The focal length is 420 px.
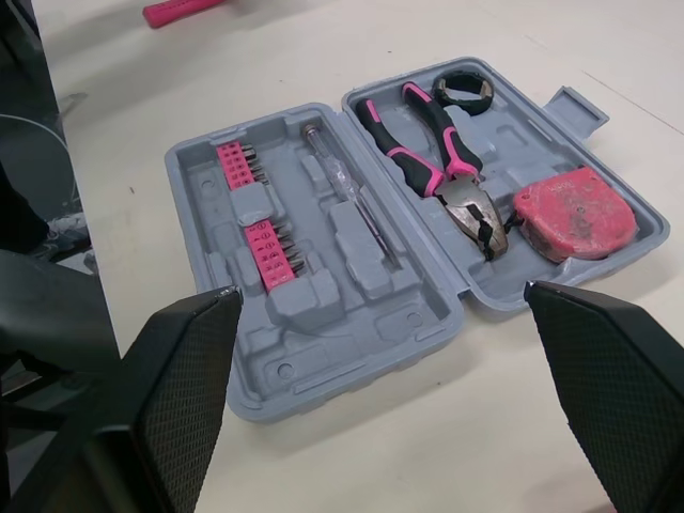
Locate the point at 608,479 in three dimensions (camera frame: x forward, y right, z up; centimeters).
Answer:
(7.2, 4.6, -3.8)

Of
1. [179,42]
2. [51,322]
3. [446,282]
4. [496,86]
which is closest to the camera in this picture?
[446,282]

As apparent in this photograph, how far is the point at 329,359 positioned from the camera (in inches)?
7.96

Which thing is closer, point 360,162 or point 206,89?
point 360,162

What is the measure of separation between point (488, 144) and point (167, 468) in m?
0.26

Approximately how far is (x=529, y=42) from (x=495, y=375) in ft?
1.05

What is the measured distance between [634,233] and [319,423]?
18.7cm

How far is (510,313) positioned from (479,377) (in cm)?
3.4

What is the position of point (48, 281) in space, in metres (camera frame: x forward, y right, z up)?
(0.362, -0.256, -0.019)

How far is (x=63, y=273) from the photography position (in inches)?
15.09

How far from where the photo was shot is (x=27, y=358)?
1.166 ft

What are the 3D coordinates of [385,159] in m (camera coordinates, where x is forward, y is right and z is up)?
(0.267, 0.027, 0.063)

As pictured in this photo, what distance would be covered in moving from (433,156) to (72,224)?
1.20m

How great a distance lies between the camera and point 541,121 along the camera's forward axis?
0.28 metres

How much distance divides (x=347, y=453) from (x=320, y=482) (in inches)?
0.65

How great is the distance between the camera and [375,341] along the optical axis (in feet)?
0.68

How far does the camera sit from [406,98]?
30.5cm

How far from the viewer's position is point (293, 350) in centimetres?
20.6

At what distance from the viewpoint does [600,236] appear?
8.49 inches

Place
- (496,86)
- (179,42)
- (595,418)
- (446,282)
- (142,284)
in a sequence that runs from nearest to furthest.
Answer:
(595,418), (446,282), (142,284), (496,86), (179,42)

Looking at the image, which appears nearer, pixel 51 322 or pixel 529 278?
pixel 529 278

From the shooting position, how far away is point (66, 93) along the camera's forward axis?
0.37 meters

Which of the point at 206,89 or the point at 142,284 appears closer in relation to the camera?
the point at 142,284
